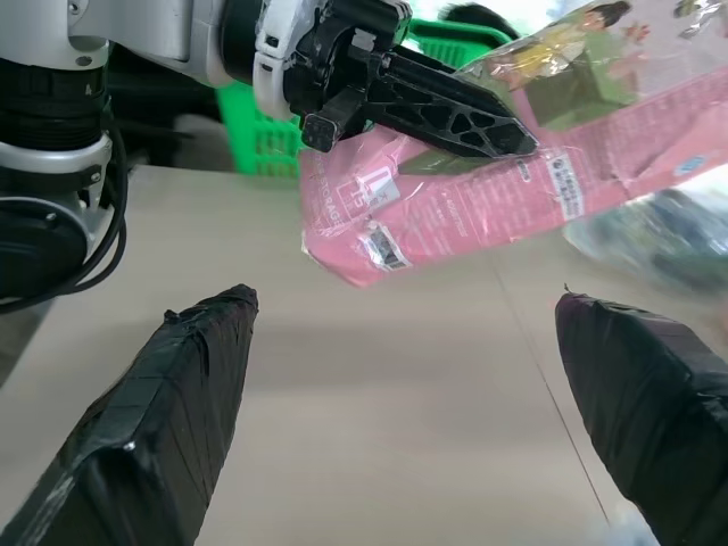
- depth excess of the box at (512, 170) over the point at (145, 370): 11.2 cm
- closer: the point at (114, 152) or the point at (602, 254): The point at (114, 152)
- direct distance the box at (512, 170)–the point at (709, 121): 6.7 cm
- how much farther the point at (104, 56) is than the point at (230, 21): 3.4 cm
